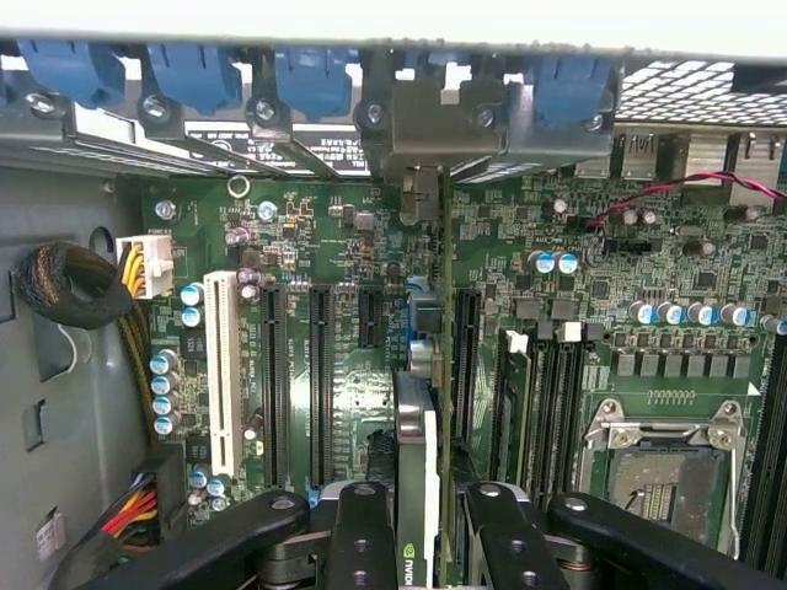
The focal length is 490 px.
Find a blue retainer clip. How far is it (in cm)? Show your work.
Pixel: (315, 73)
Edges: (276, 83), (352, 83)
Size in pixels = 352 - 276 = 76 px
Real size ~ 1.2 cm
Depth = focal length * real size / size in pixels = 490 * 1.2 / 76 = 7.7 cm
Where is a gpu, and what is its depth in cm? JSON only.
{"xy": [416, 448], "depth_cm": 12.5}
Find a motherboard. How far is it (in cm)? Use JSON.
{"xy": [357, 246], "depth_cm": 20.2}
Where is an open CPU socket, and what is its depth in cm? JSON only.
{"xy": [664, 473], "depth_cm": 22.1}
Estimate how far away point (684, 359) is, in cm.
20.9
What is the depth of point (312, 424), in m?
0.214
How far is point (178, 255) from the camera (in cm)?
20.0
